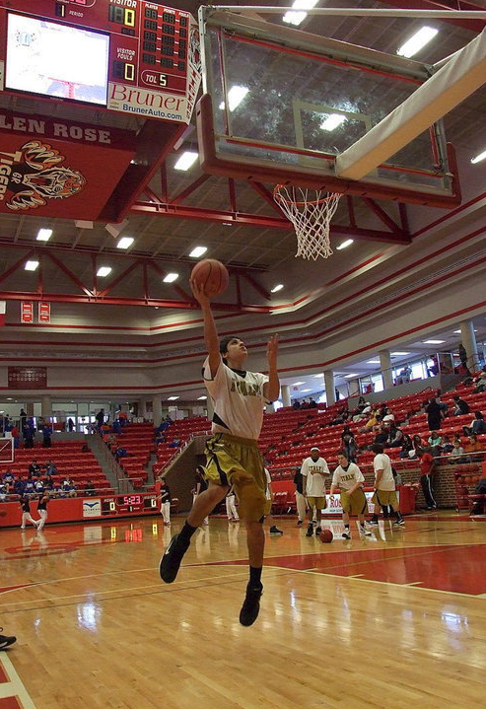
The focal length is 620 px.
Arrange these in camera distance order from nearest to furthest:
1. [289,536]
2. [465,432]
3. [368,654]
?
[368,654]
[289,536]
[465,432]

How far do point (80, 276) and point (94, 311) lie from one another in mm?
2301

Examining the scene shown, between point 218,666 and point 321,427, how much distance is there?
845 inches

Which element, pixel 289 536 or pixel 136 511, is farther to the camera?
pixel 136 511

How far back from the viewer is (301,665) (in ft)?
11.7

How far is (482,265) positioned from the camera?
64.7ft

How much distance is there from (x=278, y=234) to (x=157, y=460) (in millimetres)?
11613

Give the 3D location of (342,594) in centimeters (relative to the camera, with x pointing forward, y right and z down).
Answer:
(570, 92, 220)

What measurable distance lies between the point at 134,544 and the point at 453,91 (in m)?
10.4

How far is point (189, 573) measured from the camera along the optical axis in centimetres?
793

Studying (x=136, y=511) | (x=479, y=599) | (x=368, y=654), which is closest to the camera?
(x=368, y=654)

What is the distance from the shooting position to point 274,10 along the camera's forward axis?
6.52 meters

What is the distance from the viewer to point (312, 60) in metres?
7.20

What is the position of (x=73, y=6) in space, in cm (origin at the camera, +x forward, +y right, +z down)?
(833, -228, -469)

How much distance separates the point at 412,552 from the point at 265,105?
233 inches

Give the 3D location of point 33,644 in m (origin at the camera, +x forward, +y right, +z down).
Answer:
(4.65, -1.56, 2.16)

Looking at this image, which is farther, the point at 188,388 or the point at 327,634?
the point at 188,388

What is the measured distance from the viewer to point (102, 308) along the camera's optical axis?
2900 centimetres

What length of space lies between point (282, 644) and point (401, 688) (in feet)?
4.04

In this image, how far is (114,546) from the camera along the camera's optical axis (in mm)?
12853

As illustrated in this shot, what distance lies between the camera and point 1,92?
26.5ft

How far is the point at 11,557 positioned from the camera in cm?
1202

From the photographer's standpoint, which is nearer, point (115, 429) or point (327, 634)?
point (327, 634)
